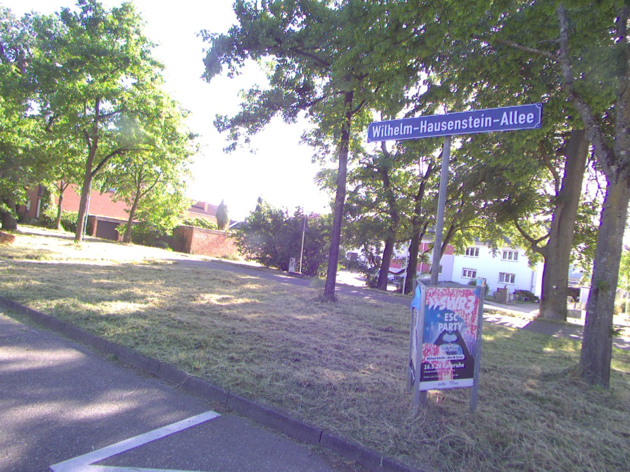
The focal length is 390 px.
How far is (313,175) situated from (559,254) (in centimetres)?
1395

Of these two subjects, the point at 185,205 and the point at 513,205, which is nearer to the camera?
the point at 513,205

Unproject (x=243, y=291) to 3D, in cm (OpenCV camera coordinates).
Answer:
(-195, 144, 1046)

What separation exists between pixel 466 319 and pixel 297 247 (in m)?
19.5

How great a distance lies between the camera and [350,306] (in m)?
10.3

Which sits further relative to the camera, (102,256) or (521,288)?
(521,288)

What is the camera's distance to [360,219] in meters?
31.1

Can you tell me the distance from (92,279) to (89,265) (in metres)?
3.57

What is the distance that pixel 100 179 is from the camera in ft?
92.4

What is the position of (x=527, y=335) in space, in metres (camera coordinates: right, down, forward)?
(5.17, 2.35, 9.68)

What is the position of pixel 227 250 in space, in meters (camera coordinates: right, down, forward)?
(-7.69, 1.29, 34.02)

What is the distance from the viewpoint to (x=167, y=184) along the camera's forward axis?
2551 cm

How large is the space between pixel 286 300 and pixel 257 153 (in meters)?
4.98

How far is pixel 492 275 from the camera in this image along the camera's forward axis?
1896 inches

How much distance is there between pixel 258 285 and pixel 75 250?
348 inches

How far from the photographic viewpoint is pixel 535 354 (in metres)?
6.89

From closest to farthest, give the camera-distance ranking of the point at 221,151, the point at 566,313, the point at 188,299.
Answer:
the point at 188,299 < the point at 221,151 < the point at 566,313

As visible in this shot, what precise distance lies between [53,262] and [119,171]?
58.4ft

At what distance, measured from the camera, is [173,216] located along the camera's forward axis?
30291 mm

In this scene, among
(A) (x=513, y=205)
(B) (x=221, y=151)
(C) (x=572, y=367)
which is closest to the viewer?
(C) (x=572, y=367)

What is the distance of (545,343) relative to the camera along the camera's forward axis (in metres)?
8.84

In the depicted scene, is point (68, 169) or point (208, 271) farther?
point (68, 169)

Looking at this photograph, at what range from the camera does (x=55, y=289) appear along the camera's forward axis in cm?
705
